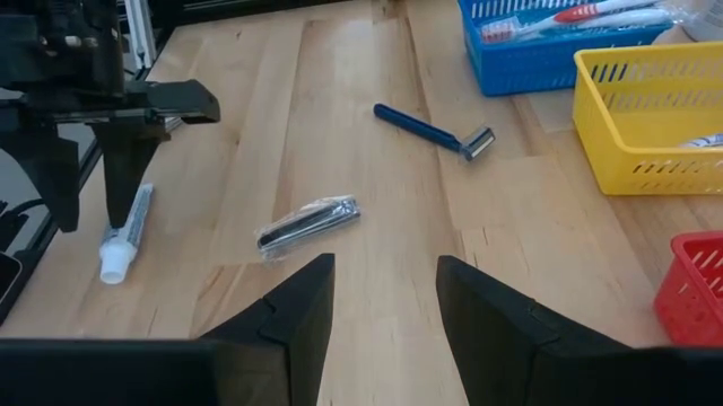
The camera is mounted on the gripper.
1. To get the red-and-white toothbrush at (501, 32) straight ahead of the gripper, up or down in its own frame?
Shift up.
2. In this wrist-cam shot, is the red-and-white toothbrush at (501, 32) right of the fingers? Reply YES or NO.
YES
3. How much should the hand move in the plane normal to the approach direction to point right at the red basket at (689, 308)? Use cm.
Shift 15.3 cm right and 5.5 cm down.
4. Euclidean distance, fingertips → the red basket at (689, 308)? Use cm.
The gap is 17.2 cm.
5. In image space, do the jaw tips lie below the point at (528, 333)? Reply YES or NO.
NO.
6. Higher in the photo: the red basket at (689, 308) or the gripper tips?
The gripper tips are higher in the photo.
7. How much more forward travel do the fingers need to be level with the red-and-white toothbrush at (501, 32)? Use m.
0.278 m forward.
